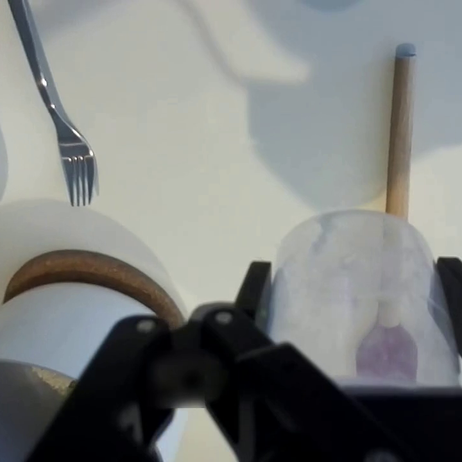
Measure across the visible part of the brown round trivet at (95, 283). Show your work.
Actual size: about 14.2 cm
Edges: (16, 272), (168, 294)
Apparent size = sqrt((168 - 16)^2 + (294 - 272)^2) = 154 px
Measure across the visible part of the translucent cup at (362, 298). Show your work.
Actual size: about 5.3 cm
Edges: (271, 298), (444, 298)
Apparent size = 444 - 271 = 173 px
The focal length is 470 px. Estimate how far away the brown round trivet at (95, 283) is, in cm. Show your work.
Depth = focal length * actual size / apparent size = 470 * 14.2 / 154 = 43.3 cm
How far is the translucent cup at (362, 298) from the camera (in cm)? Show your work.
Depth = focal length * actual size / apparent size = 470 * 5.3 / 173 = 14.4 cm
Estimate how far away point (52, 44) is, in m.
0.336
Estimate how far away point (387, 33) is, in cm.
30.7
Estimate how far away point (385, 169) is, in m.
0.354
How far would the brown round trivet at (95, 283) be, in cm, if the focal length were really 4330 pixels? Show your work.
Depth = focal length * actual size / apparent size = 4330 * 14.2 / 154 = 399.3 cm
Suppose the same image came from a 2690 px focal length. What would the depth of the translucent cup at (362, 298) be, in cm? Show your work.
Depth = focal length * actual size / apparent size = 2690 * 5.3 / 173 = 82.4 cm
